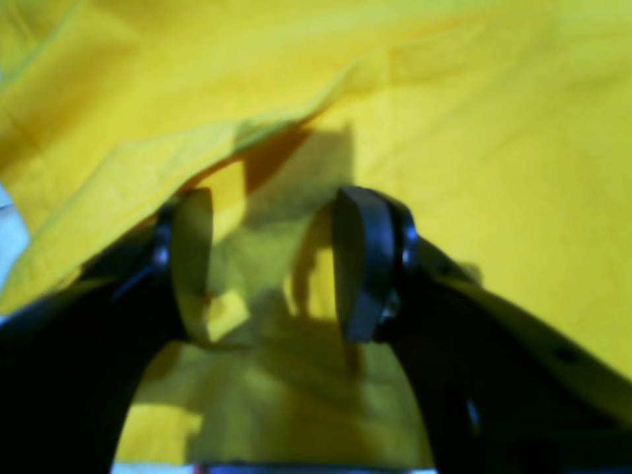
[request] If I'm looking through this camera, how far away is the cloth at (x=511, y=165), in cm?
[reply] 12.6 cm
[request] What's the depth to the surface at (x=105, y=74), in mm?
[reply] 132 mm
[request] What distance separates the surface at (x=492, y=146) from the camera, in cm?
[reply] 12.8 cm
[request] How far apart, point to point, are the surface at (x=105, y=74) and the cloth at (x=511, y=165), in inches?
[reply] 6.0 in
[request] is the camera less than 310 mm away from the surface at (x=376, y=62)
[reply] yes
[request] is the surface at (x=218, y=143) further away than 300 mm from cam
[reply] no
